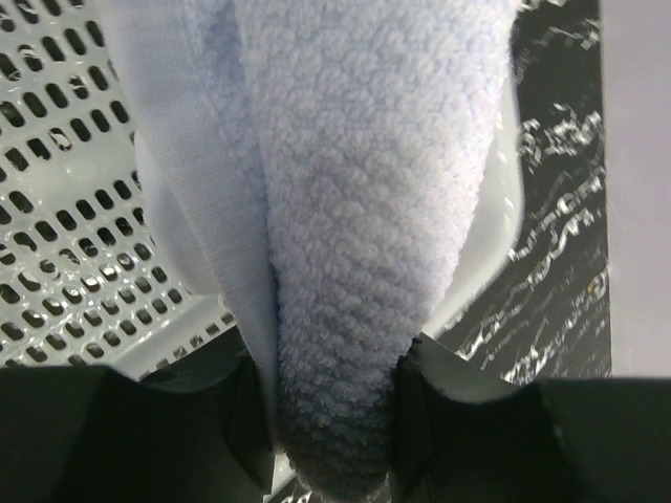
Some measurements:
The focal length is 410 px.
Does the white perforated basket at (62, 210) or the rolled pale blue towel at (356, 210) sit farther from the camera?
Options: the rolled pale blue towel | the white perforated basket
=> the white perforated basket
Which is at a greater distance from the camera, the surface at (364, 457) or the surface at (133, 308)?
Options: the surface at (364, 457) | the surface at (133, 308)
=> the surface at (133, 308)
Relative to the camera, is the surface at (17, 70) farther off than the surface at (274, 405)?
Options: No | Yes
=> Yes
What's the camera's distance to the surface at (43, 134)?
Options: 99 mm | 180 mm
=> 180 mm
What's the camera's distance to the surface at (249, 250)?
Options: 57 mm | 89 mm | 137 mm | 212 mm
=> 89 mm
Range to the surface at (328, 415)?
Options: 196 mm | 93 mm
=> 93 mm
